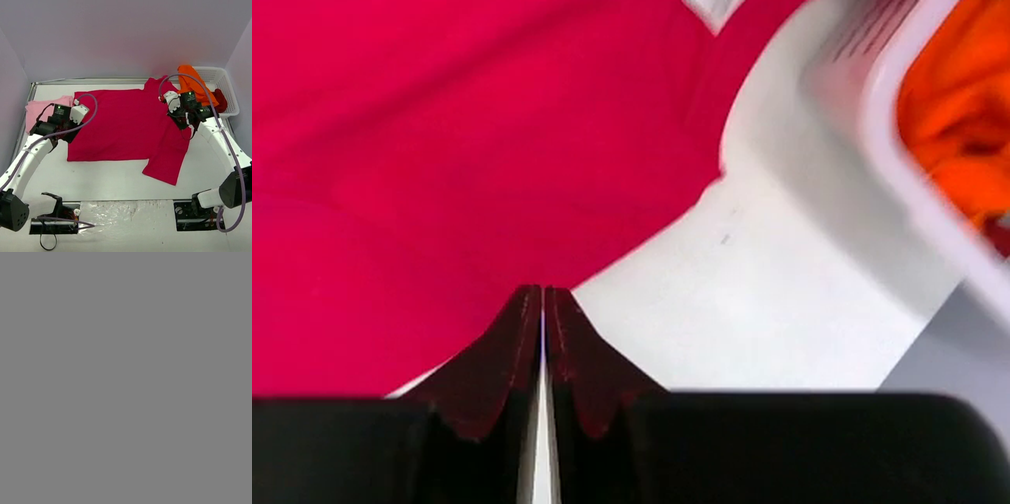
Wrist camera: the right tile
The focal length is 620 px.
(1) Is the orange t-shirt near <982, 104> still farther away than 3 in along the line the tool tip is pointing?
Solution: yes
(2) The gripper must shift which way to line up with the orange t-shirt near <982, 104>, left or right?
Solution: right
